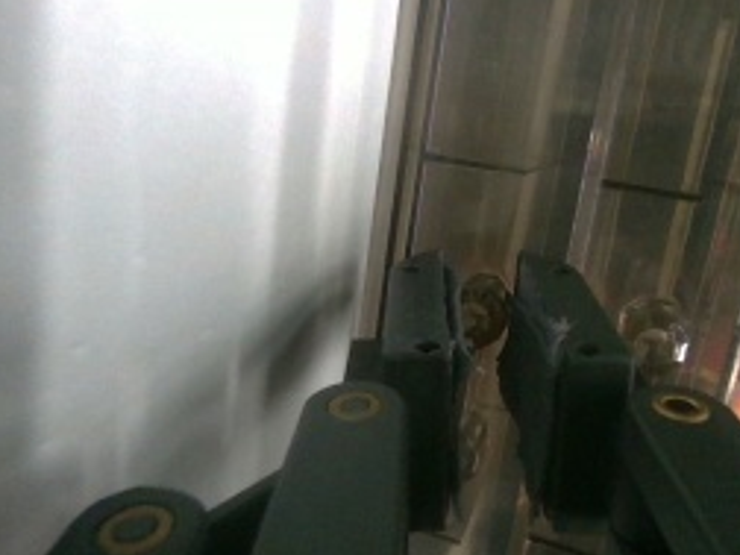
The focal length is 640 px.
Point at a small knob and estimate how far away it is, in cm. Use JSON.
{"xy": [485, 306], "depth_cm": 9.6}
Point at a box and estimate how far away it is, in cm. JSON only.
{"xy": [703, 186], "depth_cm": 10.6}
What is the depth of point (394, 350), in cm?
7.4
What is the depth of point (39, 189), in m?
0.054
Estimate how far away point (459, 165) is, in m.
0.120
